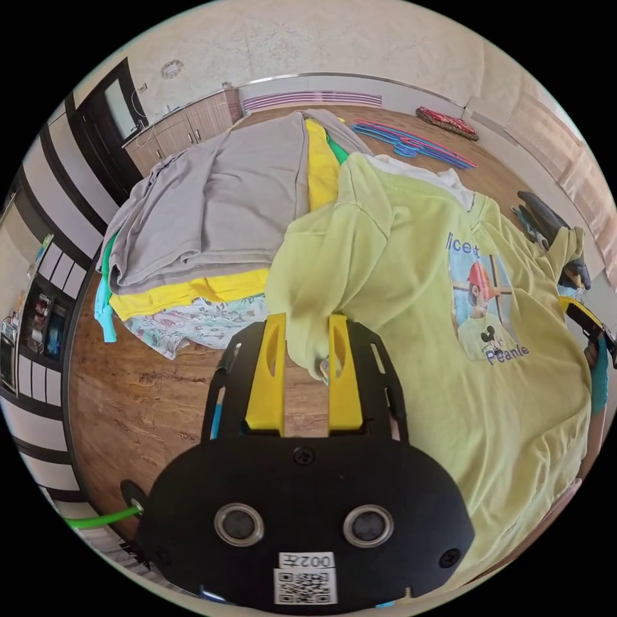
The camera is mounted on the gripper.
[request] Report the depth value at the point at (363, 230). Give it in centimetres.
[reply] 14.3cm from the camera.
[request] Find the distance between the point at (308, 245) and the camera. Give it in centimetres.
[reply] Depth: 14.5cm.
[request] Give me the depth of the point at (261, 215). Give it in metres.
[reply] It's roughly 0.195m from the lens.
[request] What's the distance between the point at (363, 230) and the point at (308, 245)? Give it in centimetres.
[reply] Straight line: 5.0cm.
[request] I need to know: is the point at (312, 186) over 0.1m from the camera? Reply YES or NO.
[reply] YES
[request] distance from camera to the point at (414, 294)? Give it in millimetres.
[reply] Roughly 152mm from the viewpoint.
